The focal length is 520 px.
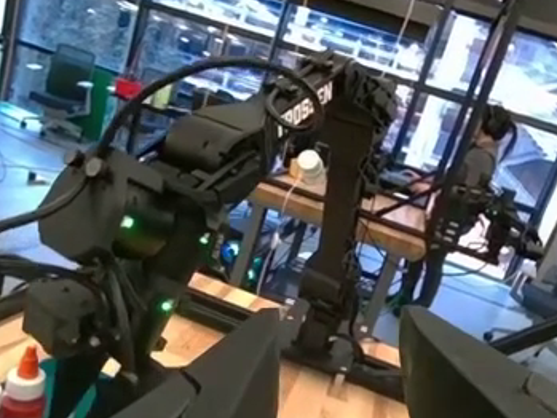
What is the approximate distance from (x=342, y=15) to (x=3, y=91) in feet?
11.355

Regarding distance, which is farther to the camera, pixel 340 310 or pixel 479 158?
pixel 479 158

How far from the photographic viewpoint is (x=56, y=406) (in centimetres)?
40.5

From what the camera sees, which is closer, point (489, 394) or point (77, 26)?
point (489, 394)

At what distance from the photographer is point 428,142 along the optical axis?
178.60 inches

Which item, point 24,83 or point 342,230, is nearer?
point 342,230

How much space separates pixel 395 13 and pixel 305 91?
4.527 metres

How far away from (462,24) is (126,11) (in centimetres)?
311.7

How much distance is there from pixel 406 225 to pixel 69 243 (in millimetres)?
1929

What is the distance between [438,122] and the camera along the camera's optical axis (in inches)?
176.90

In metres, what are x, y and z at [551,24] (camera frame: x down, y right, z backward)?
(-1.587, 2.359, -4.452)

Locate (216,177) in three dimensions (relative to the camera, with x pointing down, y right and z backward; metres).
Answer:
(-0.022, -0.045, -0.385)

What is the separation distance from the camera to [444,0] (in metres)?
4.471

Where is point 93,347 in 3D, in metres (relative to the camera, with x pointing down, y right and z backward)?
(0.095, -0.126, -0.352)

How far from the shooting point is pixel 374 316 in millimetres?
2152

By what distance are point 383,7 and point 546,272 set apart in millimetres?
2632

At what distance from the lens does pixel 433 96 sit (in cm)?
449.7

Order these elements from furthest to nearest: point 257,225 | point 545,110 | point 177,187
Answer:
point 545,110 → point 257,225 → point 177,187

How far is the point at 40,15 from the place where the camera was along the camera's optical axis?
526.9 cm

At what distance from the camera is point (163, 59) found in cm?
517.1

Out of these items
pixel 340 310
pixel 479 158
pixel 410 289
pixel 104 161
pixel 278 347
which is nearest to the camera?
pixel 278 347

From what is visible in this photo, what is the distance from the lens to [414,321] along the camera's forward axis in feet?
0.309

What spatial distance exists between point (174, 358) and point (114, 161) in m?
0.407
